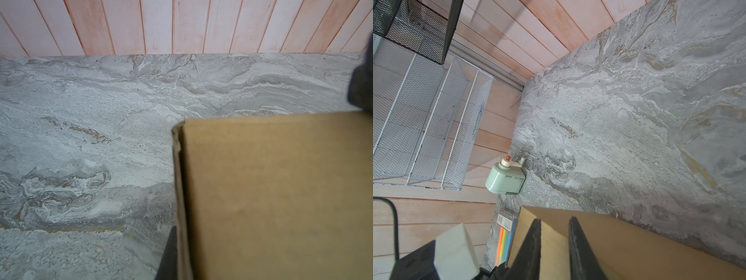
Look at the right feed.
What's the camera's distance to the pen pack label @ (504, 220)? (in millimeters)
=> It's 426mm away.
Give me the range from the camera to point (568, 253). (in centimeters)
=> The depth is 8.0cm.
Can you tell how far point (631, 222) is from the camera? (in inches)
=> 8.6in or so.
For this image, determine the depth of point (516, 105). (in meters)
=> I'd estimate 0.656m.
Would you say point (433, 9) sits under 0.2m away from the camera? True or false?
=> false
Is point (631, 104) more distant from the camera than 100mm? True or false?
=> true
